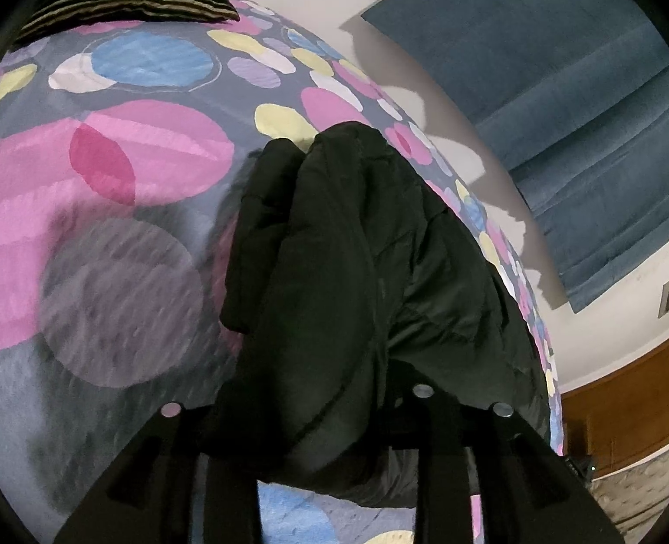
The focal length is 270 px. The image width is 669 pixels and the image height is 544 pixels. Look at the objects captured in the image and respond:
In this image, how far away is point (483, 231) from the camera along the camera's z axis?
0.606 meters

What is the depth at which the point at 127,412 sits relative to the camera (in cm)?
6.9

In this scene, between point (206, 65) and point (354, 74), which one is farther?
point (354, 74)

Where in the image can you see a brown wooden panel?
(621, 406)

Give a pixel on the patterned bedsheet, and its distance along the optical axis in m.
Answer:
[121,167], 0.107 m

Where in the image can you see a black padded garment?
[360, 263]

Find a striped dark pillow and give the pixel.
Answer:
(135, 6)

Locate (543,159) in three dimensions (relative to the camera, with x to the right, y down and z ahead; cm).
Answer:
(65.2, -35.8, 59.8)

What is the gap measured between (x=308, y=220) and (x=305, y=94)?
296 millimetres

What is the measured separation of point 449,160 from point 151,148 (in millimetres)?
888

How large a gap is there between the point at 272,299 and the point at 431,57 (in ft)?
2.490

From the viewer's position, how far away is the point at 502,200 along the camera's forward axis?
829mm

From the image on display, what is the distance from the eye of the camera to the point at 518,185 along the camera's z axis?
0.668 metres

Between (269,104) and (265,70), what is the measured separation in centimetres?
10.0

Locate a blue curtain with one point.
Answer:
[578, 123]

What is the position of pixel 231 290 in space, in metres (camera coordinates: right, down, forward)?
(-0.048, 0.008, 0.120)

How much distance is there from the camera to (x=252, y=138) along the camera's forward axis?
19.5cm

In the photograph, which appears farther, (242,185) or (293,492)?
(242,185)

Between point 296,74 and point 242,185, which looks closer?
point 242,185

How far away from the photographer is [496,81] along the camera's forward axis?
48.7cm

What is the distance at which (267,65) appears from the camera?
0.940ft

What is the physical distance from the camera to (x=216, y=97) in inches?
7.55
